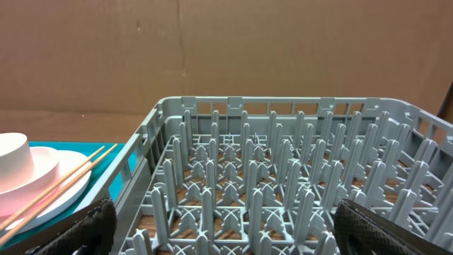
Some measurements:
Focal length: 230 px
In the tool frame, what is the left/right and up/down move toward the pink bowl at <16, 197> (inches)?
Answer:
10.4 in left; 5.1 in down
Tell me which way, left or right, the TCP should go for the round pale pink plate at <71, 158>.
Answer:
left
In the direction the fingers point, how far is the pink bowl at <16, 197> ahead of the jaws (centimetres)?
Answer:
15.1 cm
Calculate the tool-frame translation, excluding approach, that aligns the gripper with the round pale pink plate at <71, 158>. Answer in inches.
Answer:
10.5 in left; 5.7 in down
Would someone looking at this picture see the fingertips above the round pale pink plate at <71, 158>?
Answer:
no
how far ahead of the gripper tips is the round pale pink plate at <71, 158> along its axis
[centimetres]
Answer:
26.4 cm
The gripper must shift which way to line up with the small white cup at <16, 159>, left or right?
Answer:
left
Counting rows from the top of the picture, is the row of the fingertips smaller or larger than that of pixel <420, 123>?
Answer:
larger
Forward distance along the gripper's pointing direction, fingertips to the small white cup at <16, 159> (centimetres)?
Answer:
17.9 cm
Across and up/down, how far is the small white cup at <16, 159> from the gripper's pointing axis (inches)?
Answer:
10.8 in left; 3.6 in down
